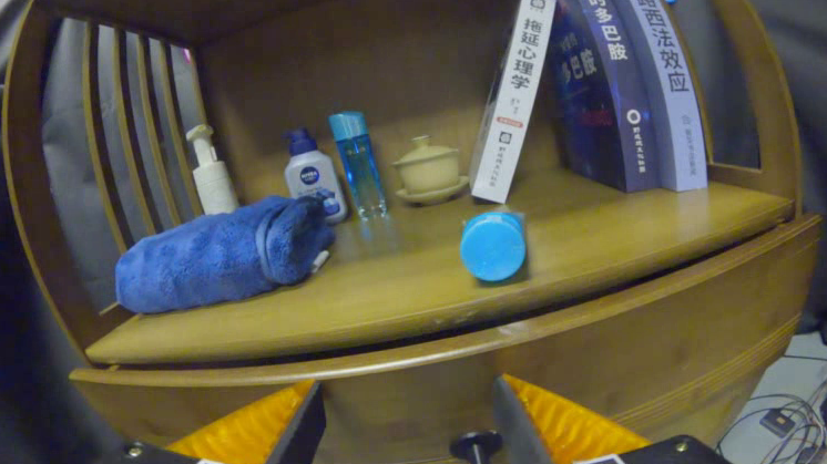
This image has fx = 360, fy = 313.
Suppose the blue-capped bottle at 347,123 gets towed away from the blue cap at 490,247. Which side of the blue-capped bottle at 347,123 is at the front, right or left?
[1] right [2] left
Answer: [2] left
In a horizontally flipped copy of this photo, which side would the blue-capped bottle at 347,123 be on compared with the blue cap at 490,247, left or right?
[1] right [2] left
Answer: [1] right
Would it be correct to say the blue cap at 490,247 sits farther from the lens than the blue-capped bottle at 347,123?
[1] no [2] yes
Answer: [1] no
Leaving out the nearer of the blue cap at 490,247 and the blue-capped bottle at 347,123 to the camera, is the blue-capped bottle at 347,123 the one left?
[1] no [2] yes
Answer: [2] yes
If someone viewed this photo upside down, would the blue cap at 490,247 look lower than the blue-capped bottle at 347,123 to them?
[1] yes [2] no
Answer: [2] no
